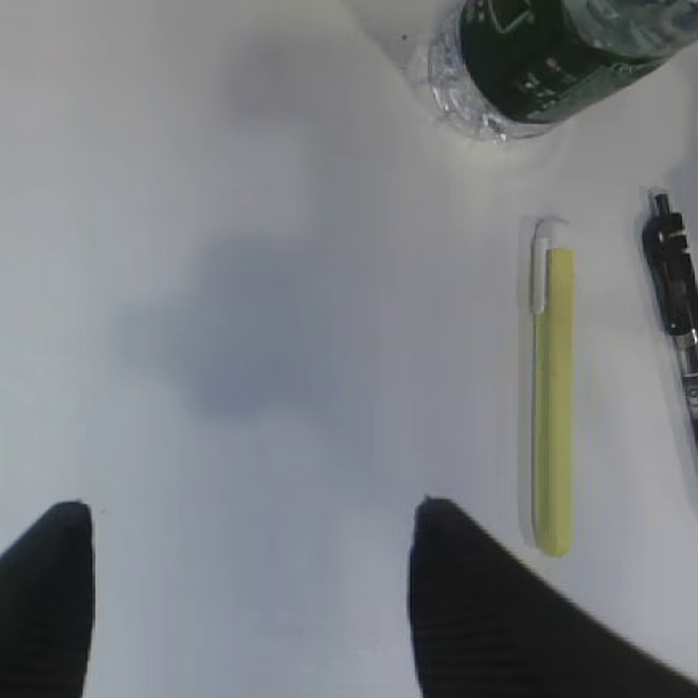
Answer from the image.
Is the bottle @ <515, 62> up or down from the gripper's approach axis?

up

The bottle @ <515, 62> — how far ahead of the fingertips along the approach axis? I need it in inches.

7.1

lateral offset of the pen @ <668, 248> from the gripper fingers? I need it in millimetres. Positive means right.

172

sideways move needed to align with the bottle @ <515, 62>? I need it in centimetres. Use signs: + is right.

8.9

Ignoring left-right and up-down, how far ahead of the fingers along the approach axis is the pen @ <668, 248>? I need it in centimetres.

21.6

